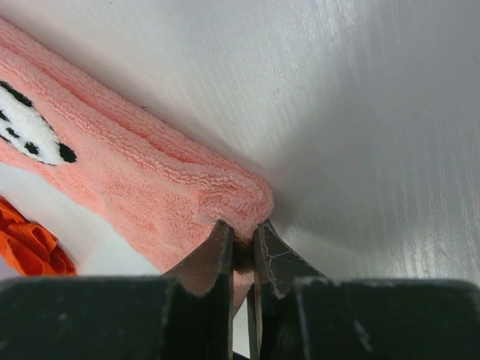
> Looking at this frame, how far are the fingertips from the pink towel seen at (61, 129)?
about 100 mm
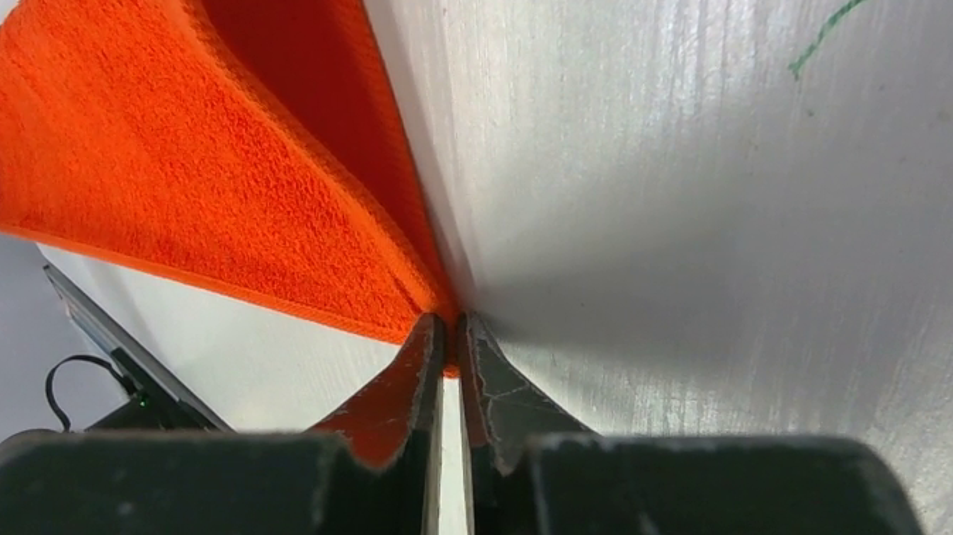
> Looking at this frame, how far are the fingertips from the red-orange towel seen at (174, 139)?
about 117 mm
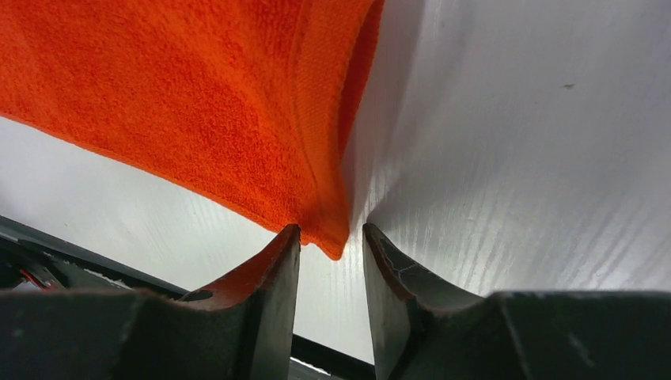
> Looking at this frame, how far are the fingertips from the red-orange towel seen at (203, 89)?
about 78 mm
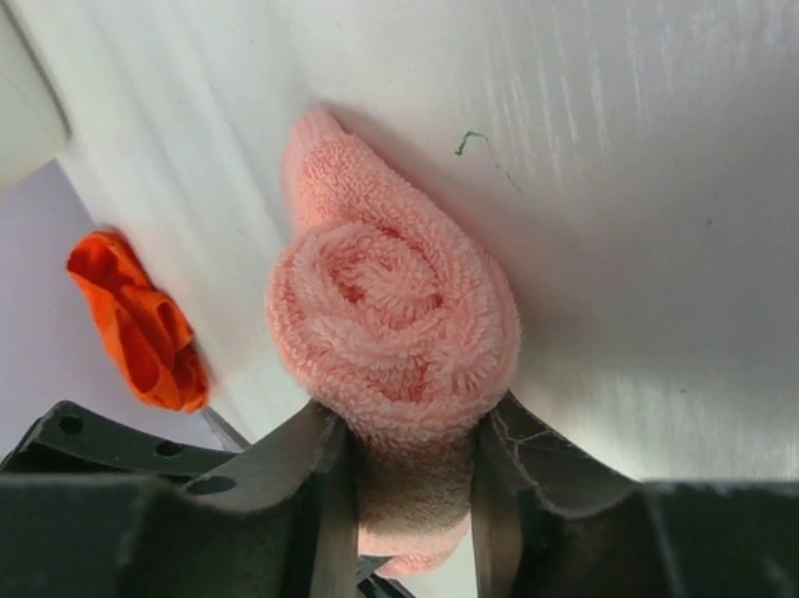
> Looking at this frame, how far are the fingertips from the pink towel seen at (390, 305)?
about 31 mm
